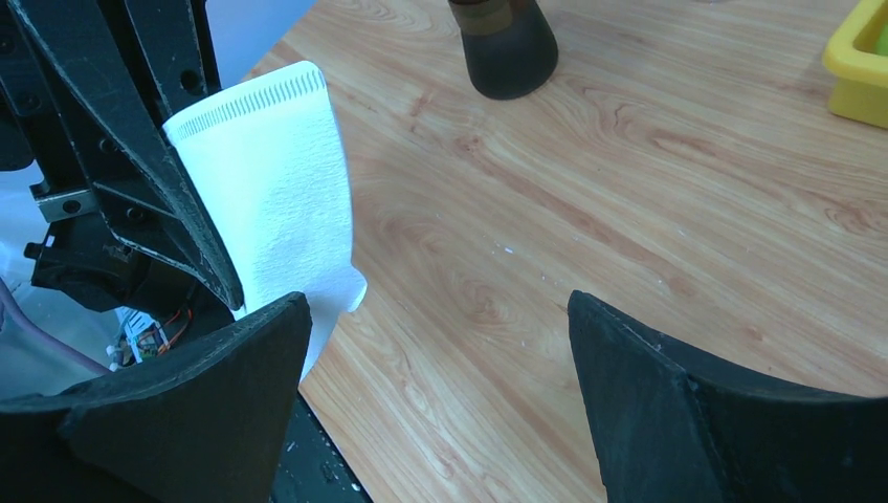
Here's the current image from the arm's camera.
- For alignment with the basket at (865, 64), would you move the gripper left or right? Answer in JSON.
- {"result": "right"}
- How far is the basket at (865, 64) beyond where the jaws currently end, along the gripper axis in mm? Answer in JSON.
- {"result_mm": 172}
